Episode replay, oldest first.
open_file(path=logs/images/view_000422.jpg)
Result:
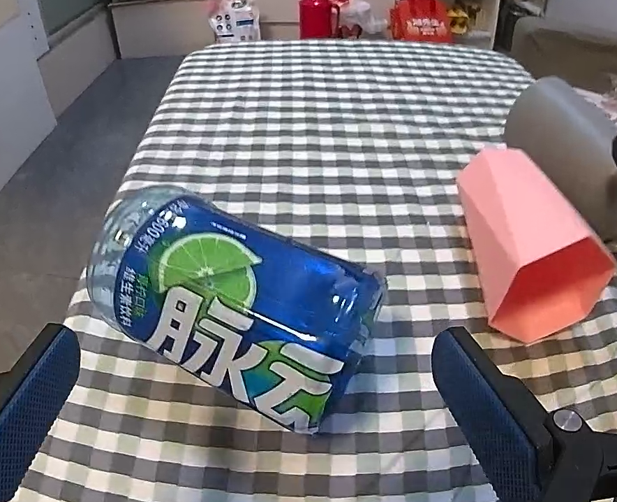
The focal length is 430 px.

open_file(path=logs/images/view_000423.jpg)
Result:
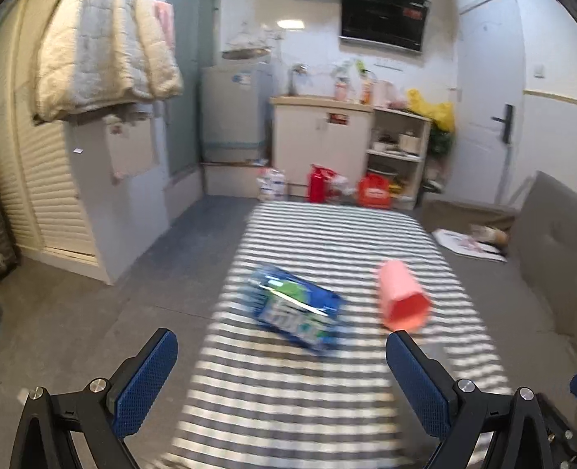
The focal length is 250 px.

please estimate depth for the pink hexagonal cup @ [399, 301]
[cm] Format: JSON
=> {"answer_cm": 27.4}
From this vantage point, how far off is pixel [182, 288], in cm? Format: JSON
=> {"answer_cm": 107.6}
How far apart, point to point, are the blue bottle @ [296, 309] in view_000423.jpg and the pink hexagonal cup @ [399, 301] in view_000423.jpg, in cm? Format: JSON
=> {"answer_cm": 12.6}
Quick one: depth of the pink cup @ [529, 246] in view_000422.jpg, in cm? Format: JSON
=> {"answer_cm": 16.6}
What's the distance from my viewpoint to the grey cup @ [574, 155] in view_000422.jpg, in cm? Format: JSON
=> {"answer_cm": 22.7}
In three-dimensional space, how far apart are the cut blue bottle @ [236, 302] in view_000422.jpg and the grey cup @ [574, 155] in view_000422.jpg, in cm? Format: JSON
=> {"answer_cm": 22.3}
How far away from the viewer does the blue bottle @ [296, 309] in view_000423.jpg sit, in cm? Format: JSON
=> {"answer_cm": 25.0}
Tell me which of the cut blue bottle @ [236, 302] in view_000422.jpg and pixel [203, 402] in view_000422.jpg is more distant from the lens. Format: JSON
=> {"answer": "pixel [203, 402] in view_000422.jpg"}
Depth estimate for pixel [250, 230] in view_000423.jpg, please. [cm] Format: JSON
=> {"answer_cm": 50.5}
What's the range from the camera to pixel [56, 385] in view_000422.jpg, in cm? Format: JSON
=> {"answer_cm": 8.8}
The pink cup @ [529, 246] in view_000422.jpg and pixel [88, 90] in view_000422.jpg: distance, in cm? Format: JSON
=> {"answer_cm": 178.0}
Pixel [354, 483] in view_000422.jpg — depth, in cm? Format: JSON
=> {"answer_cm": 15.5}
